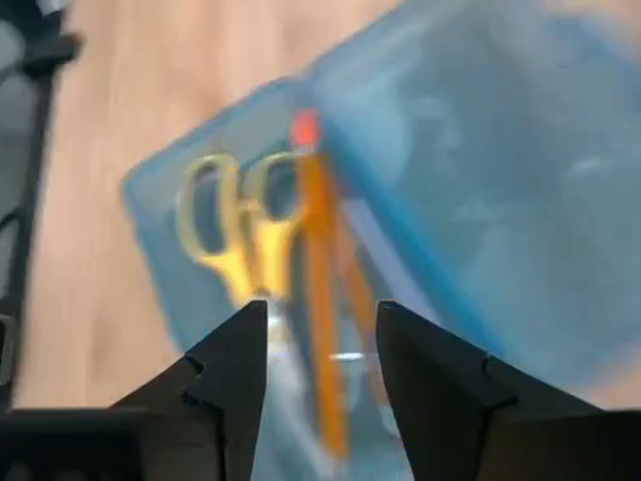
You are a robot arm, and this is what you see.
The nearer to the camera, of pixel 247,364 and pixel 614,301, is pixel 247,364.
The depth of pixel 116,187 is 0.295 m.
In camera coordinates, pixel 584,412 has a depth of 0.058 m.
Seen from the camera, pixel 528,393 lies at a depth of 0.064 m.
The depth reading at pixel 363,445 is 0.208 m.
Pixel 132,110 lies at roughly 0.317 m from the camera.
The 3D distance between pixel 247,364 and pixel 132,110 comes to 0.301 m.
